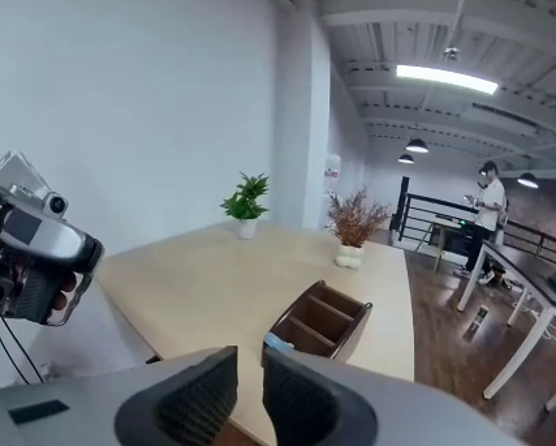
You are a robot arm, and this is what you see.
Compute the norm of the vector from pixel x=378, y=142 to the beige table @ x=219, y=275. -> 5756 mm
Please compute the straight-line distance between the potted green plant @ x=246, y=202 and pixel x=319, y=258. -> 409 mm
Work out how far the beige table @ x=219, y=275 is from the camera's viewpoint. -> 583 mm
